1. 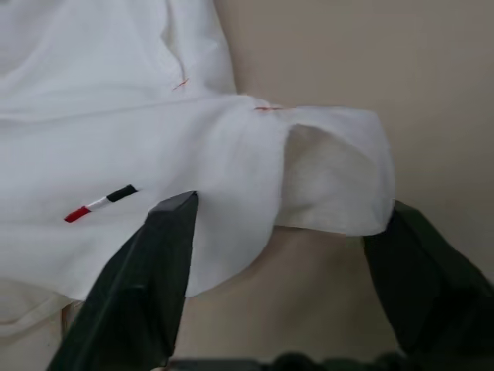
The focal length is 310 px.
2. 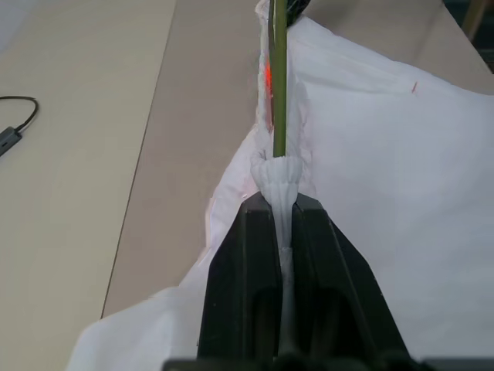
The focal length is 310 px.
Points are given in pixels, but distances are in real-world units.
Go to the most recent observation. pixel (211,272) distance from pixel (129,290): 9 inches
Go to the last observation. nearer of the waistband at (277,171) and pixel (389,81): the waistband at (277,171)
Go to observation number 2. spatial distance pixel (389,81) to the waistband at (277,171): 11 inches
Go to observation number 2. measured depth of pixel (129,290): 10 inches
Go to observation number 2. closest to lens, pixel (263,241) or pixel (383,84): pixel (263,241)
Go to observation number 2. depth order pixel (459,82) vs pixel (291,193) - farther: pixel (459,82)
